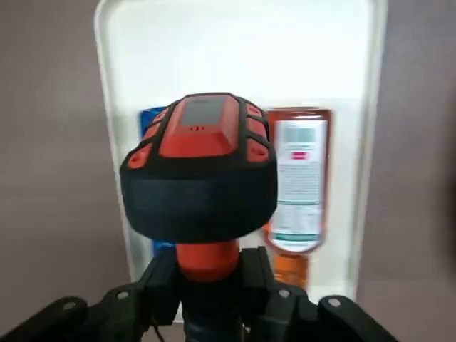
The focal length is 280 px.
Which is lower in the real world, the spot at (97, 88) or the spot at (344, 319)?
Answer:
spot at (97, 88)
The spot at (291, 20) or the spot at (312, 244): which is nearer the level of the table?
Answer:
spot at (291, 20)
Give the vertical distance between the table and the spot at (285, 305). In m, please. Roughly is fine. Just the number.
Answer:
0.21
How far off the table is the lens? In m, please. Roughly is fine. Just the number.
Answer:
0.29
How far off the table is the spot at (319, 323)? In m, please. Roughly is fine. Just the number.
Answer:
0.21
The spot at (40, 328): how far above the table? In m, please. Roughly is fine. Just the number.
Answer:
0.23
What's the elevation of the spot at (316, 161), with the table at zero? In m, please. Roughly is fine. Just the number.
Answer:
0.06
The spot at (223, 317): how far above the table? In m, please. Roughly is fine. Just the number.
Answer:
0.19
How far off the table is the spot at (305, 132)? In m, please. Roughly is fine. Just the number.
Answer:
0.06
